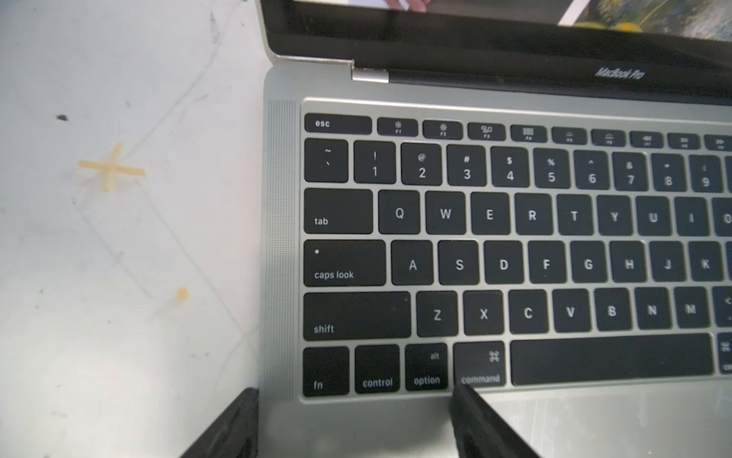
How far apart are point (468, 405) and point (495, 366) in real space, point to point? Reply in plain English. The straight-line distance between point (468, 405) and point (495, 366) is 24 mm.
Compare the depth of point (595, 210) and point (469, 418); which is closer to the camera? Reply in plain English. The nearer to the camera, of point (595, 210) and point (469, 418), is point (469, 418).
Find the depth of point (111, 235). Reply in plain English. Point (111, 235) sits 98 mm from the camera.
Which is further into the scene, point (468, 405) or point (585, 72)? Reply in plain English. In terms of distance to the camera, between point (468, 405) and point (585, 72) the larger belongs to point (585, 72).
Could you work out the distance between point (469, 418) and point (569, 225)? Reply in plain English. The distance separating point (469, 418) and point (569, 225) is roughly 82 mm.
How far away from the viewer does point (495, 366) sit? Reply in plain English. In camera coordinates, point (495, 366) has a depth of 96 mm.
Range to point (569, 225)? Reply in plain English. Point (569, 225) is at a depth of 106 mm.
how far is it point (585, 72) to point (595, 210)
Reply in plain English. Measured in 3D, the distance from point (585, 72) to point (595, 210) is 54 mm.
